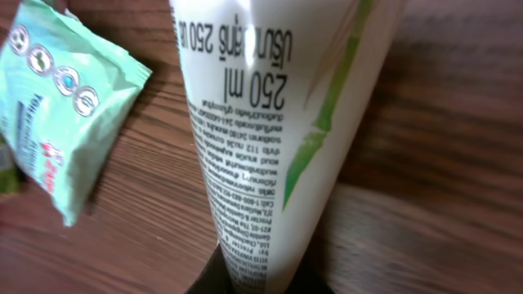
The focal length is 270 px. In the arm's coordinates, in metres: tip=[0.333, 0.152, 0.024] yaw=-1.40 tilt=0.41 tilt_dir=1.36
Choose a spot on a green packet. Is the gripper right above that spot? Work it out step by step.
Green packet: at (73, 78)
Going straight down, the gripper lands at: (285, 202)
Offset right in the picture: about -0.101 m
Offset up in the picture: about 0.056 m
Picture right, in the arm's axes = (cos(yaw), sin(yaw)) = (cos(-1.40), sin(-1.40)) = (0.170, -0.985)
Picture up, in the arm's axes = (-sin(yaw), cos(yaw)) = (0.985, 0.170)
Move = offset right * picture right + offset up * picture up = -0.101 * (0.170, -0.985) + 0.056 * (0.985, 0.170) = (0.038, 0.109) m
New position = tip + move = (0.333, 0.152) + (0.038, 0.109) = (0.371, 0.261) m
Distance to move = sqrt(0.038^2 + 0.109^2) = 0.115 m
Lined up (within 0.02 m)? 0.115 >= 0.02, so no
